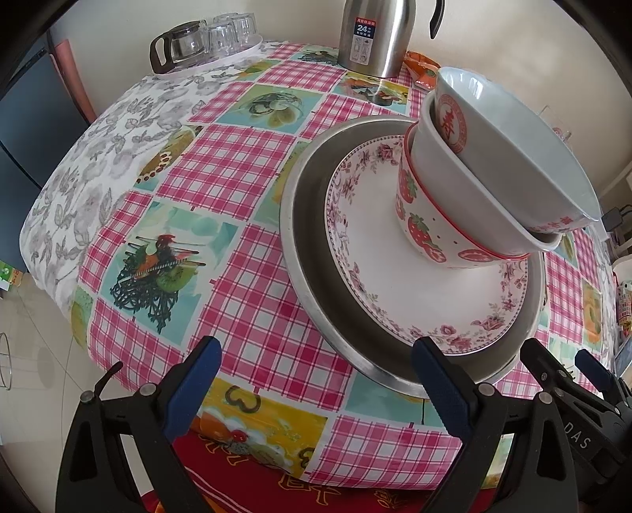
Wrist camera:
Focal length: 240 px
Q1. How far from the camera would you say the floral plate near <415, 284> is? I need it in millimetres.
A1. It's about 164 millimetres away.

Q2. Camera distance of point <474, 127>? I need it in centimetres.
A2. Roughly 6.4 centimetres from the viewpoint.

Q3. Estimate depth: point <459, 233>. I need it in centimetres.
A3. 10.5 centimetres.

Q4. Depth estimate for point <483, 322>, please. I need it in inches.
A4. Its depth is about 5.8 inches.

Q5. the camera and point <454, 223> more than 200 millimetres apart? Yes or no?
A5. no

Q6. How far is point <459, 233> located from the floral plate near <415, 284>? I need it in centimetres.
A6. Around 6.6 centimetres, point to point.

